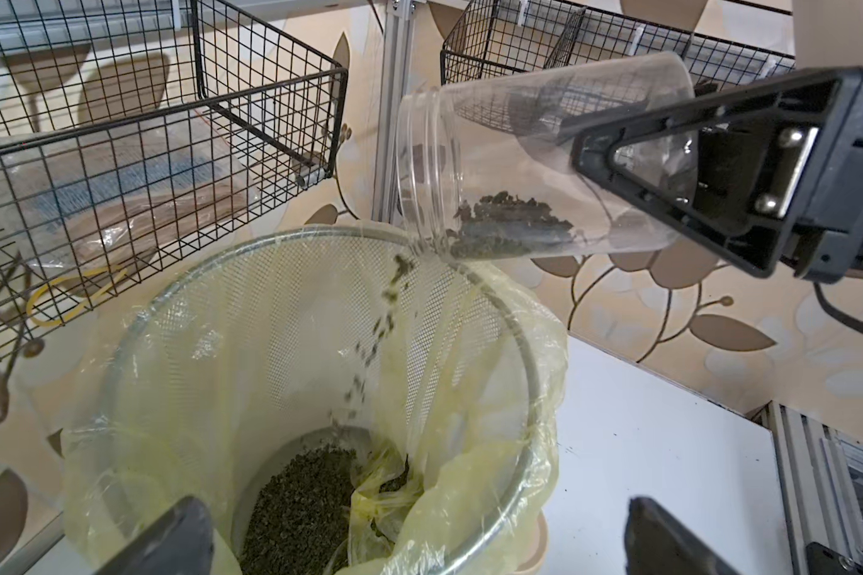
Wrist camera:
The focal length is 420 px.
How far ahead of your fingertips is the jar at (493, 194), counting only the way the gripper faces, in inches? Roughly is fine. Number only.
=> 5
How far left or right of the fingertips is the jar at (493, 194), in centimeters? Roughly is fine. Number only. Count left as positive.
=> -3
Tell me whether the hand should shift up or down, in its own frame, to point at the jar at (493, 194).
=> up
